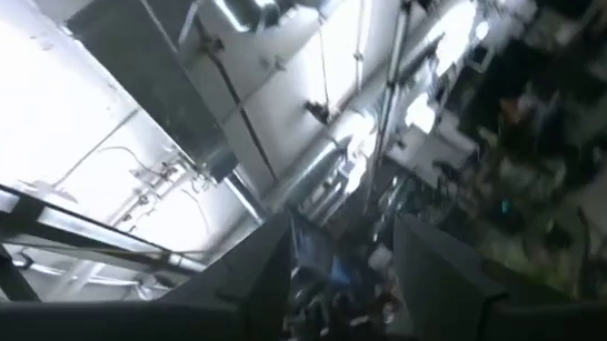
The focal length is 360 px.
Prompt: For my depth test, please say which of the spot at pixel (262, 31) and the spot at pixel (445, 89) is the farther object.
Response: Looks like the spot at pixel (445, 89).

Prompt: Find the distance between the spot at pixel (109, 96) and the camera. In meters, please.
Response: I'd estimate 2.09 m.

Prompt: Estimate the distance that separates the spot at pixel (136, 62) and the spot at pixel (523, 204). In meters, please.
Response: Roughly 4.89 m in a straight line.

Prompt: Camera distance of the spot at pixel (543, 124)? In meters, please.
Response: Close to 4.61 m.

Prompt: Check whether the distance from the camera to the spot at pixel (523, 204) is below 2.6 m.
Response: no

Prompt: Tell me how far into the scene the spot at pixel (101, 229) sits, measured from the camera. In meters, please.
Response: Close to 2.07 m.

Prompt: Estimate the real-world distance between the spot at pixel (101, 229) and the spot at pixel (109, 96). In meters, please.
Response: approx 0.77 m

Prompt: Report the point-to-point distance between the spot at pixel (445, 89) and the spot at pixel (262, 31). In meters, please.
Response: They're about 3.67 m apart.

